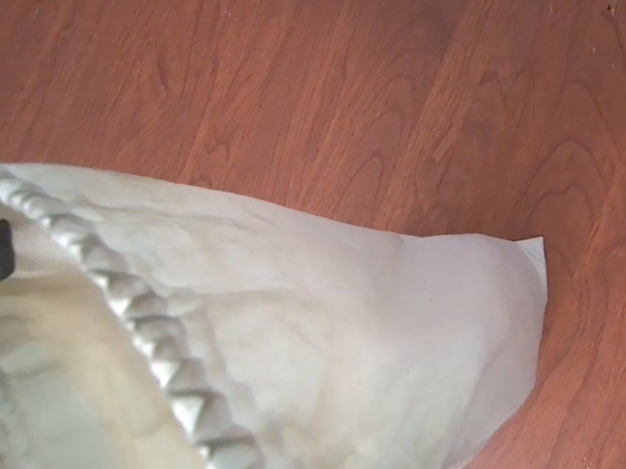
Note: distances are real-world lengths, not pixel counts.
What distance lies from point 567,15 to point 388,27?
0.457 feet

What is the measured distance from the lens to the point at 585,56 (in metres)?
0.35

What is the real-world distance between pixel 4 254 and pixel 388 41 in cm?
34.8

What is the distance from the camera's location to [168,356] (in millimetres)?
90

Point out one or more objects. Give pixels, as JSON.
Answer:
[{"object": "soil bag", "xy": [308, 318]}]

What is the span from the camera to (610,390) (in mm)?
313

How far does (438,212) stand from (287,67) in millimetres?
178

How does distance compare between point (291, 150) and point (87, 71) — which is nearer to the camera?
point (291, 150)

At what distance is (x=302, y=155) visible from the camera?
1.386 feet

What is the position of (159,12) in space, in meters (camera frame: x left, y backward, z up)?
(0.141, -0.502, 0.196)

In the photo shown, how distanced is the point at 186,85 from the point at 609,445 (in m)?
0.43

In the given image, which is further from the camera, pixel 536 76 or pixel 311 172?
pixel 311 172

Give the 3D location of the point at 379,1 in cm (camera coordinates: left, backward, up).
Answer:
(-5.7, -41.9, 18.2)

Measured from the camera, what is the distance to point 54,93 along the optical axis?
535mm

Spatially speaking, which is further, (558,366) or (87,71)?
(87,71)

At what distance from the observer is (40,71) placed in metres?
0.55

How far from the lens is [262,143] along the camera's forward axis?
43.8cm

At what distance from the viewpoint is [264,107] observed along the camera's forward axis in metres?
0.44
